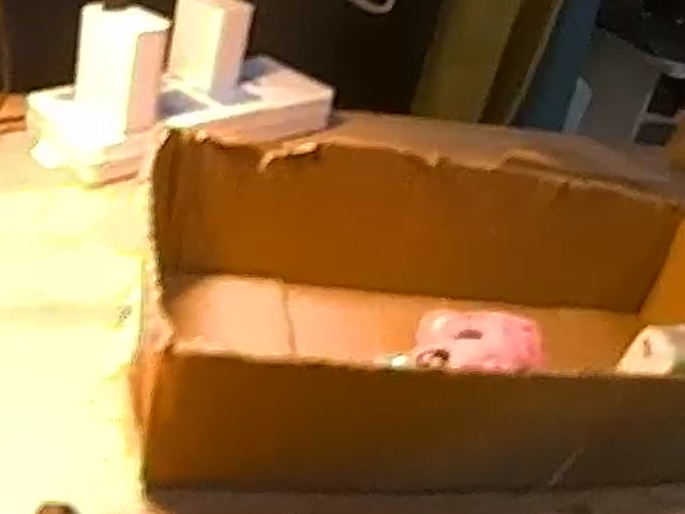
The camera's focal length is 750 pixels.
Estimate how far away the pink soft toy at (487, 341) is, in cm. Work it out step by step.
Physical size ≈ 5.0 cm
Edge pixels: (416, 340), (542, 343)
Apparent size = √((542 - 416)² + (343 - 340)²) = 126 px
Distance from the camera = focal length × physical size / apparent size = 750 × 5.0 / 126 = 29.8 cm
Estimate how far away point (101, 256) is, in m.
0.327
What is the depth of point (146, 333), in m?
0.213
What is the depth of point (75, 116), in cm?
37.4
